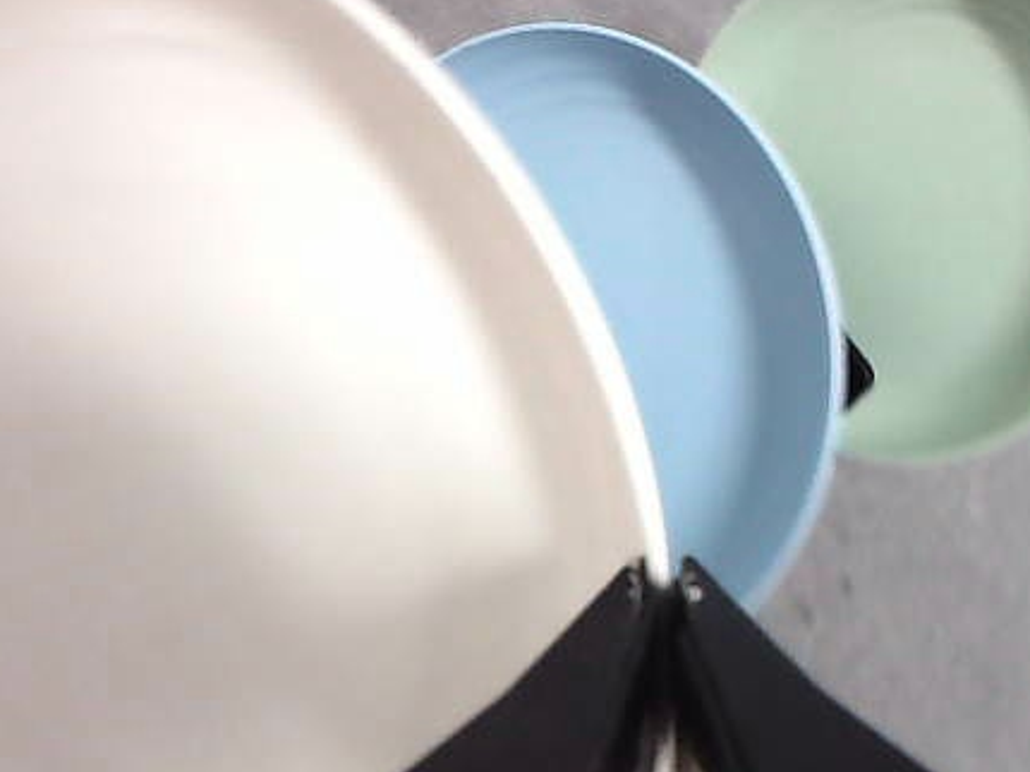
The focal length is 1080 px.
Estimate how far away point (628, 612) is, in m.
0.113
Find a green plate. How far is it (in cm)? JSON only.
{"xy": [949, 104], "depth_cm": 40.4}
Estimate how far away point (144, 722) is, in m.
0.164
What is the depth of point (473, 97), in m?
0.337
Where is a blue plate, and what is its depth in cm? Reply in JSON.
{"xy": [683, 216], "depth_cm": 31.8}
